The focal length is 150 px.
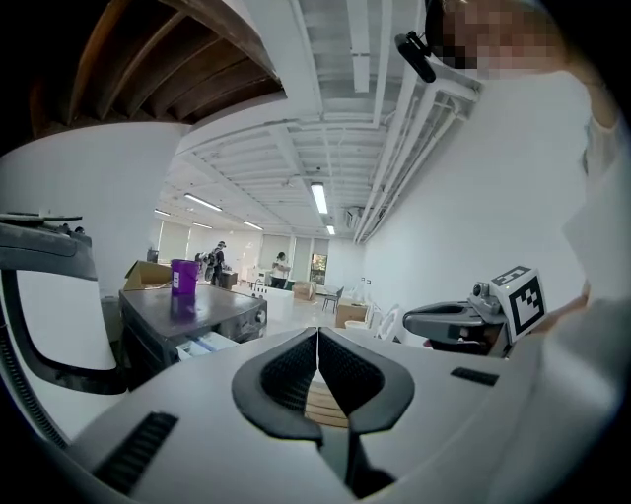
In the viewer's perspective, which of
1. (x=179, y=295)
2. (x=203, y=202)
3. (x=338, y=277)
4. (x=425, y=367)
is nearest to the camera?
(x=425, y=367)

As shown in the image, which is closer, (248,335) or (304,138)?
(248,335)

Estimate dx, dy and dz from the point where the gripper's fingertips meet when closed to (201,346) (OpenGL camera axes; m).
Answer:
(-0.364, -0.241, -0.239)

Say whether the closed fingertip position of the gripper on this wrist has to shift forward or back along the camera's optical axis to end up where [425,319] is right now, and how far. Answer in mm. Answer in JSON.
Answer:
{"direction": "forward", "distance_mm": 46}

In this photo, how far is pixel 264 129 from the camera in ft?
3.94

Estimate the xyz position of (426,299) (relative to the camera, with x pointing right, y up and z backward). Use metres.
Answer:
(1.043, -0.447, -1.166)

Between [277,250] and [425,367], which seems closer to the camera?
[425,367]

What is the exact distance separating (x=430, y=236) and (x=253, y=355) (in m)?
1.67

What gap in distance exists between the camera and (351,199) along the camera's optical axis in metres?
3.07

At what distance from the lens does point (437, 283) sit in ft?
3.43

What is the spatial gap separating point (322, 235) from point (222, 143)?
3.72m

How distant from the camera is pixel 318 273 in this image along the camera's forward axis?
4.64 m

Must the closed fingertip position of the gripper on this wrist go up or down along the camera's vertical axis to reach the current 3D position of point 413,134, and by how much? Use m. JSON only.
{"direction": "up", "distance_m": 1.066}

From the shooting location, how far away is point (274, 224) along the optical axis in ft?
15.50

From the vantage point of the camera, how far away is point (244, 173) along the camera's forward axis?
2484 mm

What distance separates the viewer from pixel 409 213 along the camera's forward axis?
1800 millimetres

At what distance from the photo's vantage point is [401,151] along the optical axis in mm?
1175

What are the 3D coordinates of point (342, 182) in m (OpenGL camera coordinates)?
(0.486, 1.247, -2.468)

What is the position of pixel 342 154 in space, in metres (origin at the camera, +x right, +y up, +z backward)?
(0.369, 1.335, -1.771)

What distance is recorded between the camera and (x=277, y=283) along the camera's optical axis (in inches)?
166.72

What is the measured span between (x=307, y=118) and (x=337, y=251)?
12.772ft

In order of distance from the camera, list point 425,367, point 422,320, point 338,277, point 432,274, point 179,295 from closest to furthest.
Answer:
1. point 425,367
2. point 422,320
3. point 179,295
4. point 432,274
5. point 338,277

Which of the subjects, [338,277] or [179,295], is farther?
[338,277]

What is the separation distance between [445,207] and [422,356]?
149.4 centimetres

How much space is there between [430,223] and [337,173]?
1.60 meters

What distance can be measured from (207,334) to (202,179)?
3540 mm

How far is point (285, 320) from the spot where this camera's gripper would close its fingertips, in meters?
3.46
